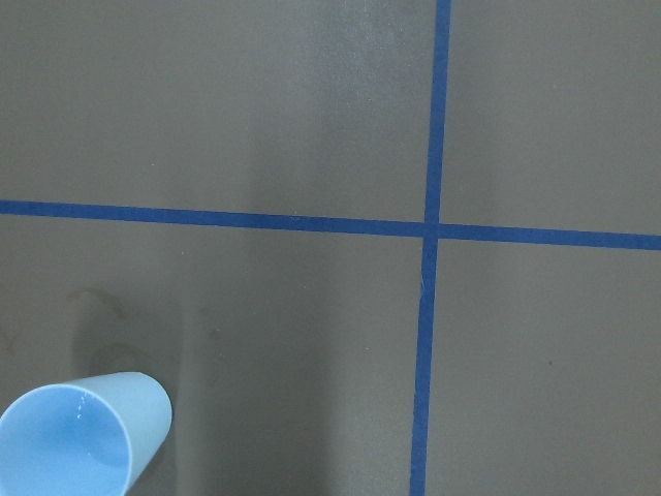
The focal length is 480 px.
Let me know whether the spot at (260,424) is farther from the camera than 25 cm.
Yes
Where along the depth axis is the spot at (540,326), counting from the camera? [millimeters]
Approx. 318 mm
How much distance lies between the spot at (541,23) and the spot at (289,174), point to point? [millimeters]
Approx. 201 mm
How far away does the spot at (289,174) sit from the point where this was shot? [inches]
Approx. 12.9 in
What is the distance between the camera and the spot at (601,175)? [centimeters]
Approx. 32.0 cm
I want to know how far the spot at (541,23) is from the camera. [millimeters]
Approx. 325 mm
